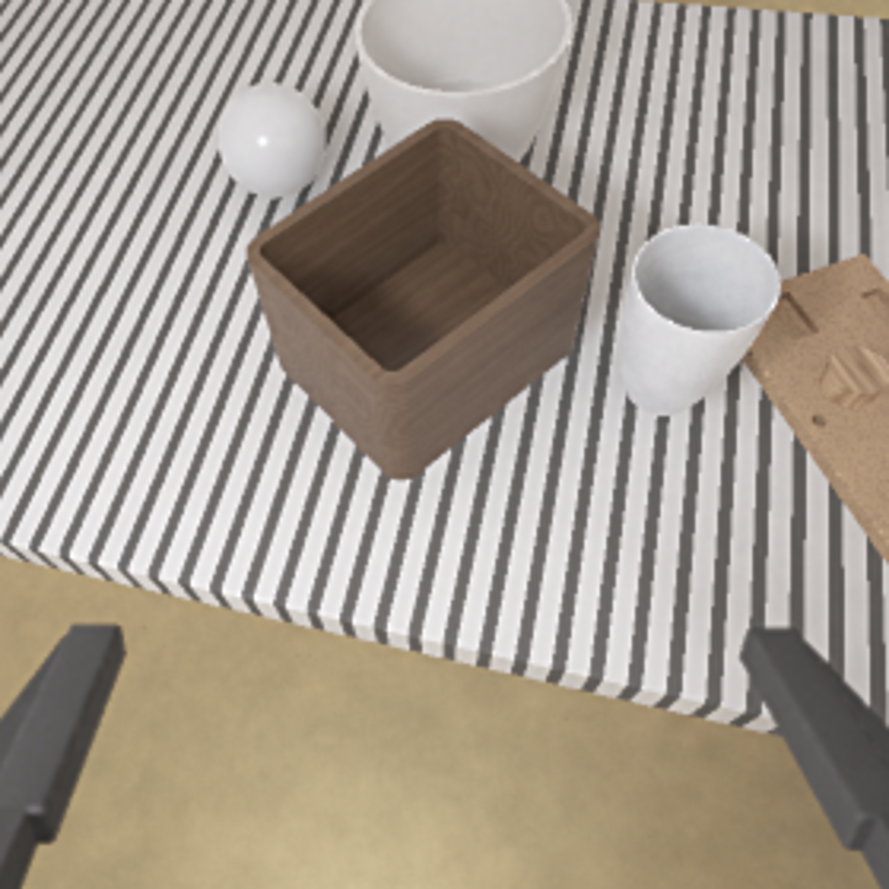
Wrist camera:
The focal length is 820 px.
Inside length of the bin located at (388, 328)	0.123 metres
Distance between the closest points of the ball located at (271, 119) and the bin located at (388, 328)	0.076 metres
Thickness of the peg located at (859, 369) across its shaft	0.028 metres
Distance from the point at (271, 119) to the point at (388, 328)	0.142 metres
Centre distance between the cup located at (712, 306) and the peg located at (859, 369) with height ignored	0.091 metres
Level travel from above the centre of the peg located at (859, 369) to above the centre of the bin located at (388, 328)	0.221 metres
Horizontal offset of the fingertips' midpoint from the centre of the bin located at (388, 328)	0.238 metres
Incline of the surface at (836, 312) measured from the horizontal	0 degrees
